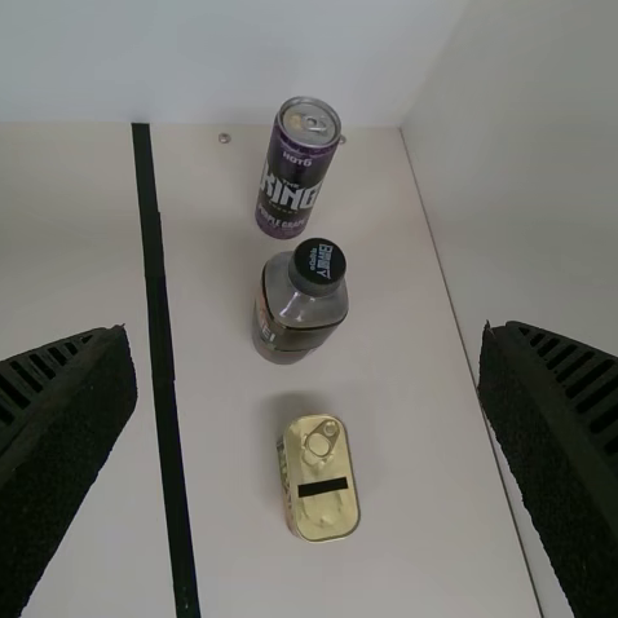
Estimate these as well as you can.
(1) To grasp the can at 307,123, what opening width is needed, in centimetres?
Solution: around 5 centimetres
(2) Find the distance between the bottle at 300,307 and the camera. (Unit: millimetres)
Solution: around 380 millimetres
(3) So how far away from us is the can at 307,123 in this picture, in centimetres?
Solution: around 42 centimetres
